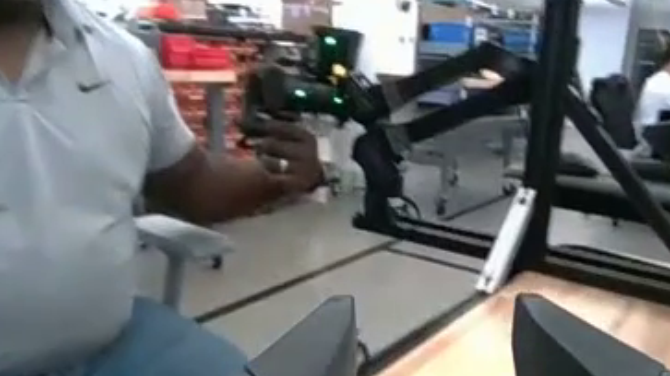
Q: distance between point (482, 21) and point (274, 293) (m)?
Answer: about 2.978 metres
As seen in the photo, which lies farther from the camera: point (342, 319) or point (274, 293)?
Answer: point (274, 293)
Find which of point (482, 21) and point (646, 253) lies farther from the camera.
Answer: point (482, 21)
Tell me how far into the scene point (560, 367) sits, measured from the camera. (Unit: m)
Answer: about 0.077 metres
What's the depth to point (652, 293) (m)?
Answer: about 0.678 metres
depth from camera for point (539, 164)
(Unit: m)
Answer: about 0.732 metres
